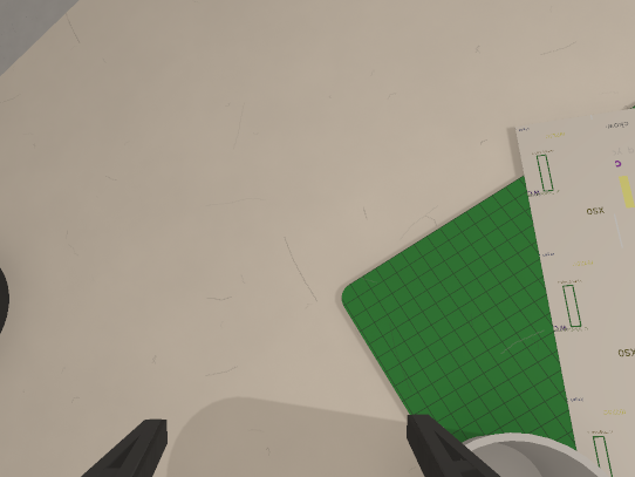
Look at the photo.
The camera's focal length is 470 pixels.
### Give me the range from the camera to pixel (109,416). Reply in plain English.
The camera is 309 mm from pixel (109,416).

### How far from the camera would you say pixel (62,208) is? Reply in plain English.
Approximately 356 mm.

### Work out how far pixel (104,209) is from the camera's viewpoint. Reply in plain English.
Around 348 mm.

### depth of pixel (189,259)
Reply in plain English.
It's about 325 mm away.

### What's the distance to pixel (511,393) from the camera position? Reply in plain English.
Somewhere near 265 mm.

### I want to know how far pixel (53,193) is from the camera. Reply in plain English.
361 mm from the camera.

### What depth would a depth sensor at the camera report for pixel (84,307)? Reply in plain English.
I'd estimate 332 mm.

